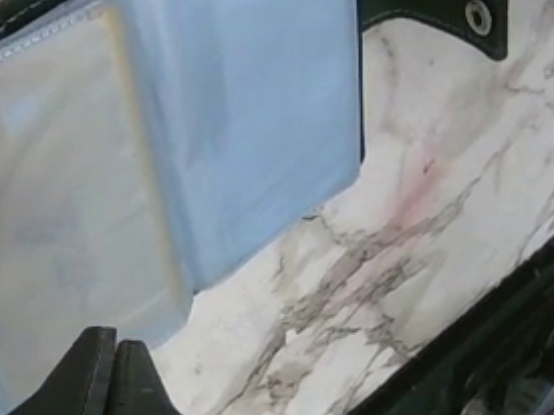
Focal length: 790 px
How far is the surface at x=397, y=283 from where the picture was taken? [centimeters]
33.1
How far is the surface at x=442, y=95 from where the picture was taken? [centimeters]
29.5
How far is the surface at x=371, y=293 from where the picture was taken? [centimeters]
31.7
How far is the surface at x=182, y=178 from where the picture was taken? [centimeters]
19.6
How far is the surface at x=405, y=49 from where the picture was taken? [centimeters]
26.4
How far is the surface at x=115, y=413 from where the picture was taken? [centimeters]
9.9
